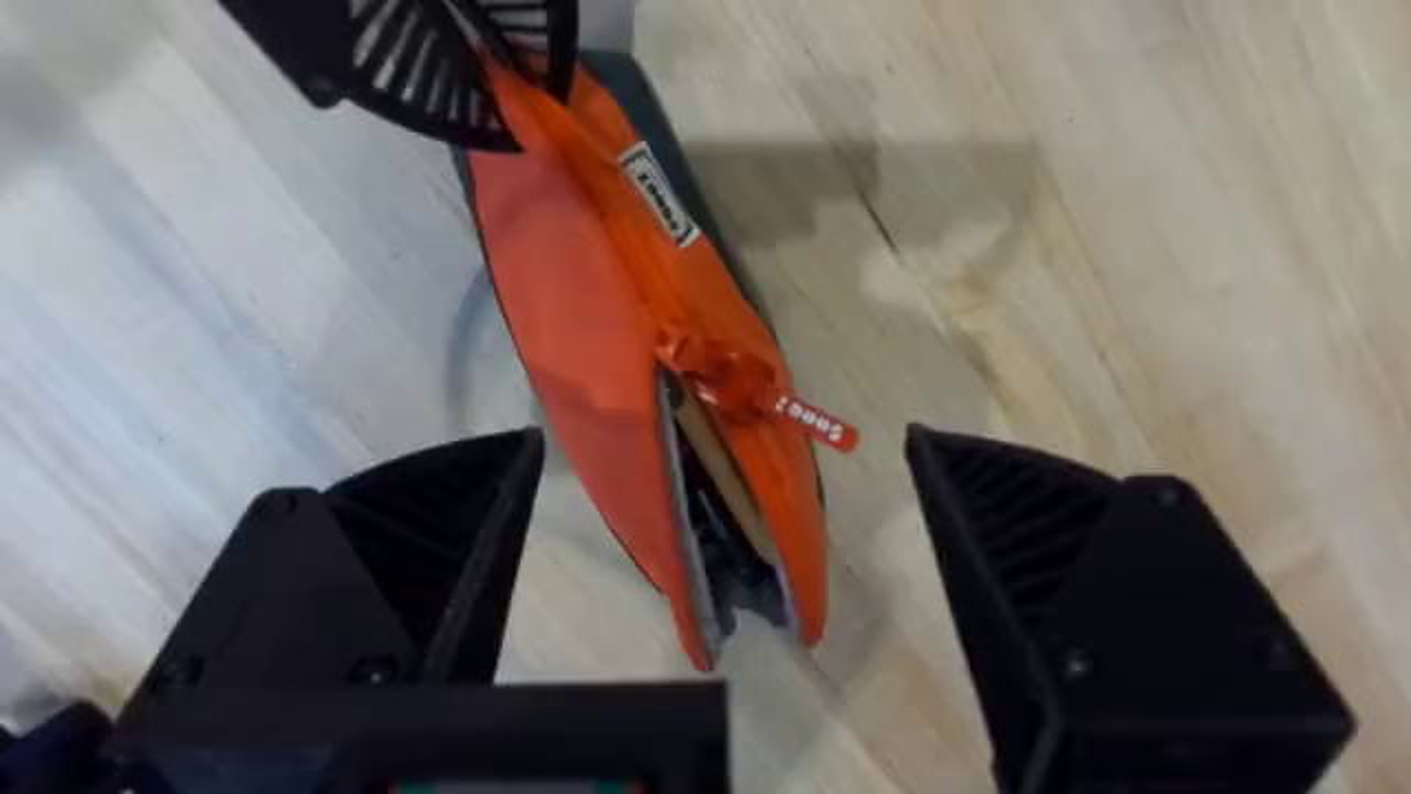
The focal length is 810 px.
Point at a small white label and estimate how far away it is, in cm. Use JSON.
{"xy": [640, 164], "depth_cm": 23.9}
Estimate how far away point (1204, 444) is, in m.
0.35
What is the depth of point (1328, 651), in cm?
37.6
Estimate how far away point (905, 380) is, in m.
0.34
